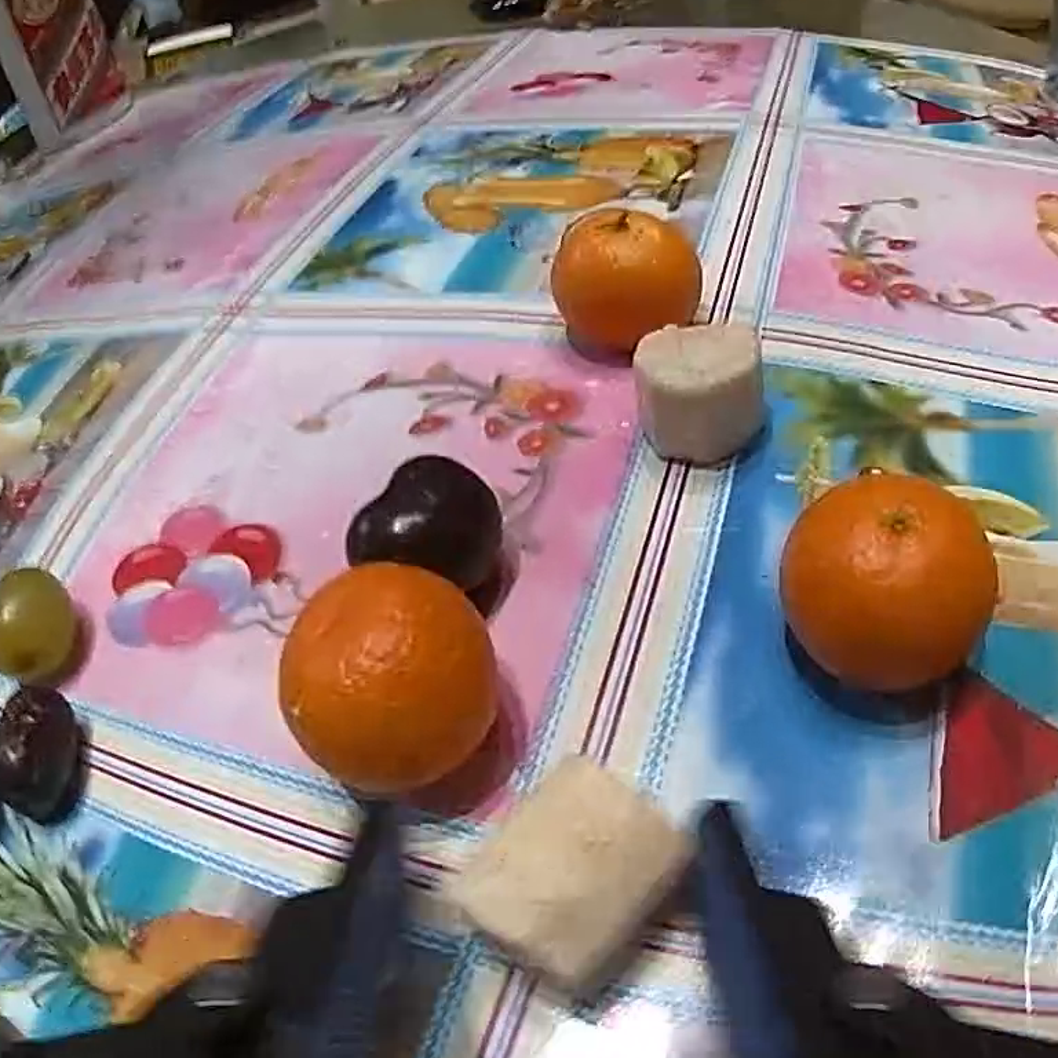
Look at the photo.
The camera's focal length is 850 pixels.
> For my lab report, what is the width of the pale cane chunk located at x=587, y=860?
About 23 mm
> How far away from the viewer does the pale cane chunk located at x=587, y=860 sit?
About 105 mm
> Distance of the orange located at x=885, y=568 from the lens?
About 120 mm
